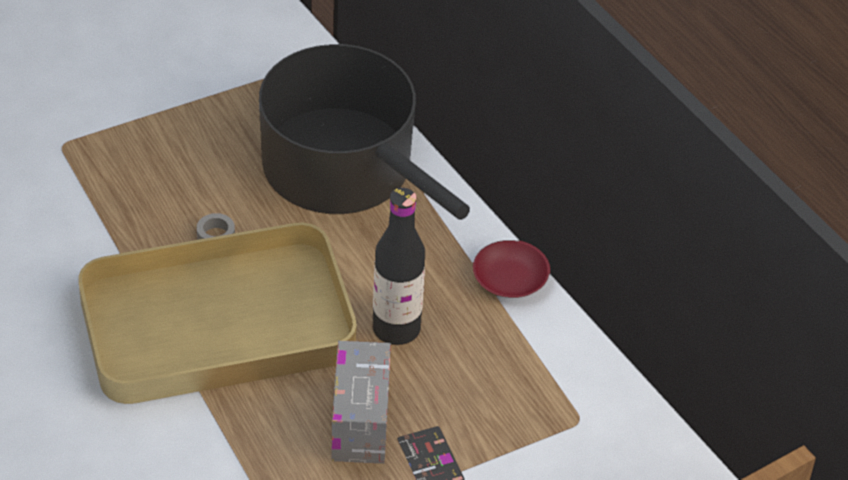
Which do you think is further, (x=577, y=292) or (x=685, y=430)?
(x=577, y=292)

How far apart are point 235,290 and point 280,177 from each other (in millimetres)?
175

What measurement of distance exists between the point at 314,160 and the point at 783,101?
1595 millimetres

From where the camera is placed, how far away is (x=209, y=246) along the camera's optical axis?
2868 mm

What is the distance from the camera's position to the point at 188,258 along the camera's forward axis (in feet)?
9.426

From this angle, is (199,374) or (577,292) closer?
(199,374)

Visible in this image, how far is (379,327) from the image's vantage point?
9.176ft

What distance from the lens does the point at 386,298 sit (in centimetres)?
274.9

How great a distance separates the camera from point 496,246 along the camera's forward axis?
2.903 m

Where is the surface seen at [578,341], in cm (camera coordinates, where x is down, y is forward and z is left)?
(12.5, 282.6, -19.0)

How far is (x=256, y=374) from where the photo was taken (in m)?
2.753

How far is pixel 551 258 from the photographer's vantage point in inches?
133.43

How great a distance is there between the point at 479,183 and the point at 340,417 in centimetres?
92.9

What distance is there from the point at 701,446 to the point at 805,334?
246mm

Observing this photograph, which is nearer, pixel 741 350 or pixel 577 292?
pixel 741 350

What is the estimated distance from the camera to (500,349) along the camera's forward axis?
9.220 ft

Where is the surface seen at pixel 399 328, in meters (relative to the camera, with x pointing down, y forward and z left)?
(0.107, 2.785, 0.030)
